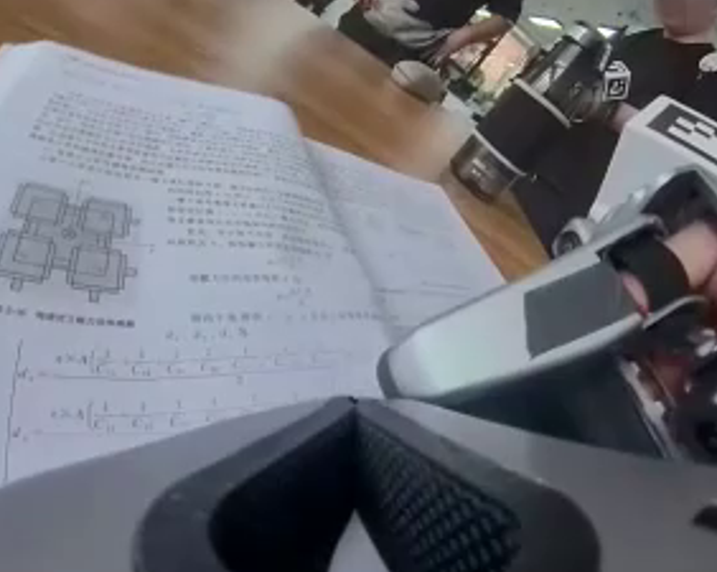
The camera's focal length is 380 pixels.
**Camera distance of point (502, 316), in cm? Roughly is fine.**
11 cm

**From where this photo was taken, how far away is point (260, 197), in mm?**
185 mm

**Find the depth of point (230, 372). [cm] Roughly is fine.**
13 cm

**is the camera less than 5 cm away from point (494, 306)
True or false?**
false

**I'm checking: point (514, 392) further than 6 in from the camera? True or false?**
false

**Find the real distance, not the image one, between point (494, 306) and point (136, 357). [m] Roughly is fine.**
0.11 m

